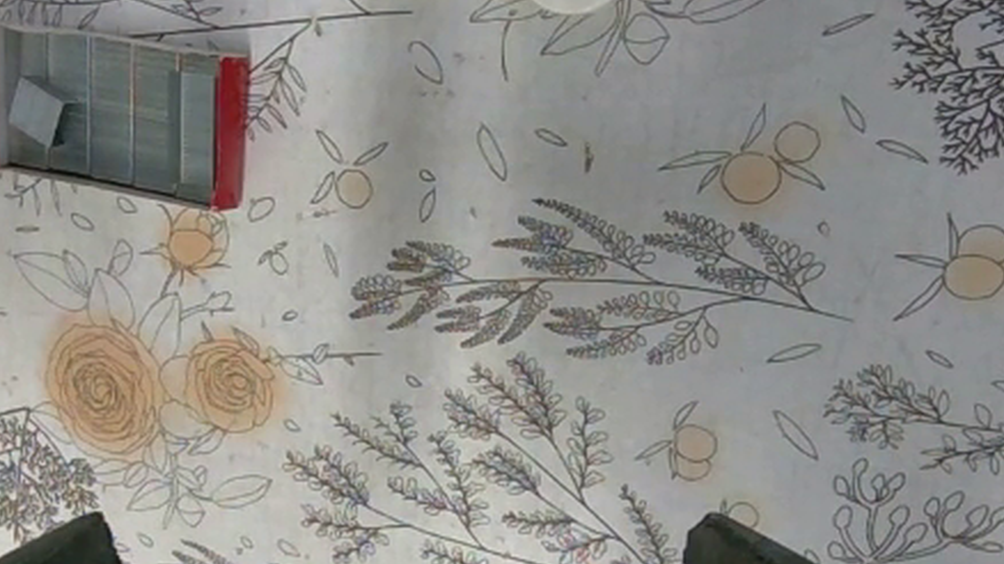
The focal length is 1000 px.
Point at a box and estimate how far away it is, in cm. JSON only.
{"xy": [113, 113], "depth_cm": 24.3}
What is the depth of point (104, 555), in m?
0.14
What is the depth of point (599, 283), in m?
0.22
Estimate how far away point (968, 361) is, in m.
0.20
